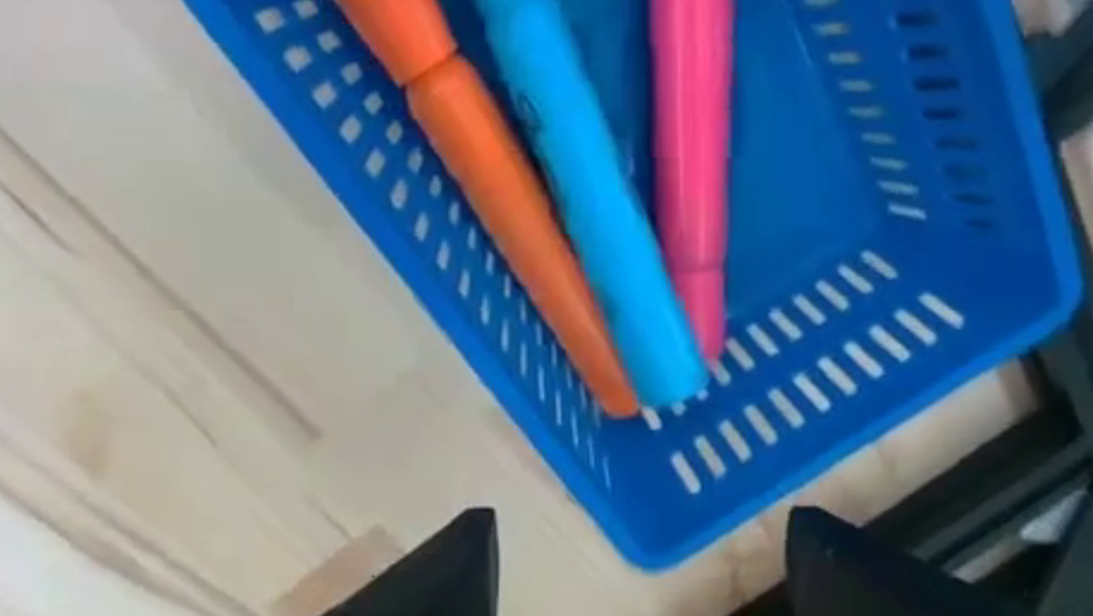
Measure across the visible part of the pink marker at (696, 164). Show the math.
True size: about 1.7 cm
Endpoints: (655, 164), (726, 164)
Apparent size = 726 - 655 = 71 px
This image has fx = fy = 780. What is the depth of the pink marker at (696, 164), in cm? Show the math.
Depth = focal length * true size / apparent size = 780 * 1.7 / 71 = 18.7 cm
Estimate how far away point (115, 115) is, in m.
0.167
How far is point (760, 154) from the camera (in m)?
0.194
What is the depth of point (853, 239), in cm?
20.7
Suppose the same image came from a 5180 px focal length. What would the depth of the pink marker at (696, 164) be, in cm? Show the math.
Depth = focal length * true size / apparent size = 5180 * 1.7 / 71 = 124.0 cm
